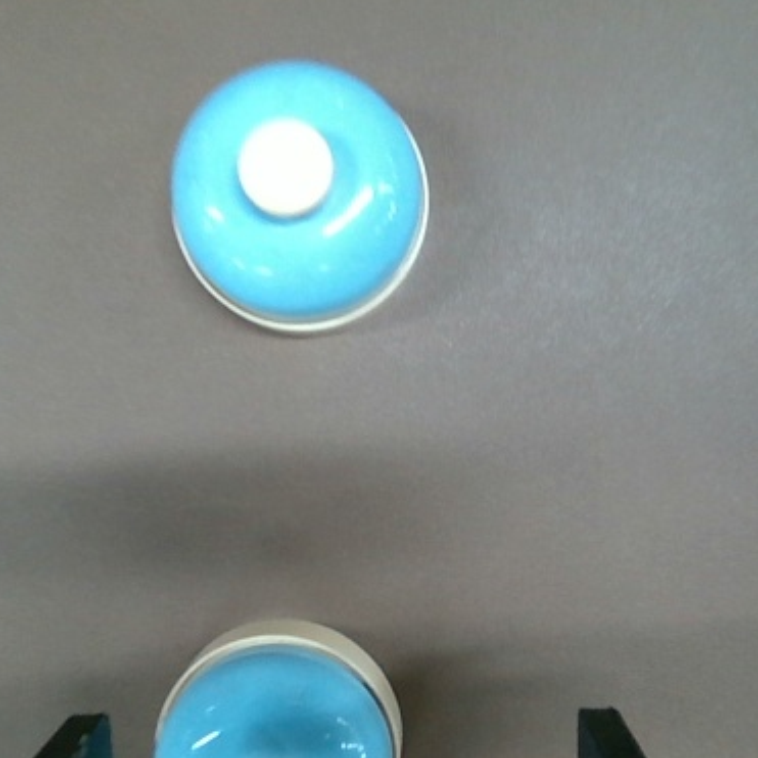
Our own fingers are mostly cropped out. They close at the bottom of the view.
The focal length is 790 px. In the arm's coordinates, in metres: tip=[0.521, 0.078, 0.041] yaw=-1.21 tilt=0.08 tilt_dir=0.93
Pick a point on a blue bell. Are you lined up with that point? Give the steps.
Blue bell: pixel (276, 756)
Going straight down, the gripper lands at: (357, 673)
Offset right in the image ≈ -0.017 m
Offset up in the image ≈ -0.014 m
Image right, in the arm's axes = (cos(yaw), sin(yaw)) = (cos(-1.21), sin(-1.21)) = (0.353, -0.936)
Image up, in the arm's axes = (-sin(yaw), cos(yaw)) = (0.936, 0.353)
Move = offset right * image right + offset up * image up = -0.017 * (0.353, -0.936) + (-0.014) * (0.936, 0.353) = (-0.019, 0.011) m
Target = tip + move = (0.521, 0.078) + (-0.019, 0.011) = (0.502, 0.089) m
Length of the move = sqrt((-0.019)^2 + 0.011^2) = 0.022 m
Lined up (within 0.02 m)? 0.022 >= 0.02, so no
